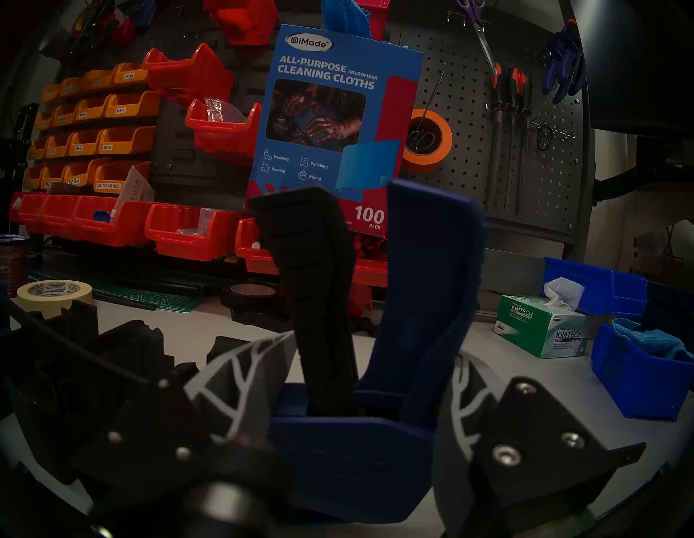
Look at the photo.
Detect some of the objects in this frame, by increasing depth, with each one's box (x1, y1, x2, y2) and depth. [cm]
- blue cloth: [321, 0, 372, 39]; 28.9 cm
- red plastic bin: [235, 219, 387, 287]; 34.8 cm
- red plastic bin: [356, 0, 390, 41]; 35.1 cm
- red plastic bin: [74, 196, 153, 247]; 36.8 cm
- red plastic bin: [185, 100, 262, 166]; 36.8 cm
- red plastic bin: [144, 204, 245, 261]; 37.1 cm
- red plastic bin: [142, 43, 234, 108]; 37.9 cm
- red plastic bin: [203, 0, 278, 46]; 39.0 cm
- orange tape roll: [402, 109, 453, 174]; 45.0 cm
- screwdriver: [504, 68, 525, 210]; 45.3 cm
- screwdriver: [485, 62, 506, 210]; 45.4 cm
- screwdriver: [515, 75, 533, 215]; 45.7 cm

